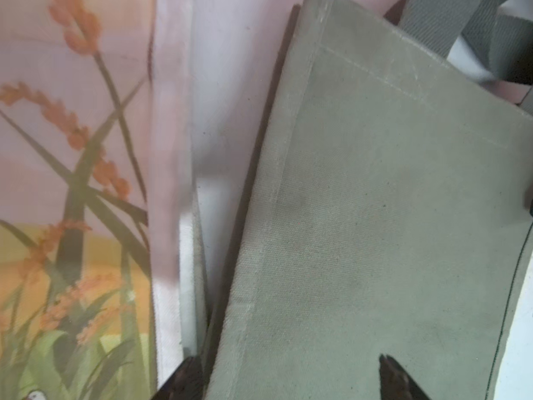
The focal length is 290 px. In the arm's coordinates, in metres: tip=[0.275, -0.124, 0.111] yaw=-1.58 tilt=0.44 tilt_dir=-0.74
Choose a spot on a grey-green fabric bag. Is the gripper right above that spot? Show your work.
Grey-green fabric bag: at (404, 168)
Where the gripper would land: (256, 302)
Gap right in the image ≈ 0.088 m
Gap up in the image ≈ 0.063 m
Image right, in the arm's axes = (cos(yaw), sin(yaw)) = (cos(-1.58), sin(-1.58)) = (-0.009, -1.000)
Image up, in the arm's axes = (-sin(yaw), cos(yaw)) = (1.000, -0.009)
Move = gap right × image right + gap up × image up = 0.088 × (-0.009, -1.000) + 0.063 × (1.000, -0.009) = (0.062, -0.089) m
Target = tip + move = (0.275, -0.124) + (0.062, -0.089) = (0.337, -0.213) m
Length of the move = √(0.062² + (-0.089)²) = 0.108 m
Lined up (within 0.02 m)? 0.108 ≥ 0.02, so no
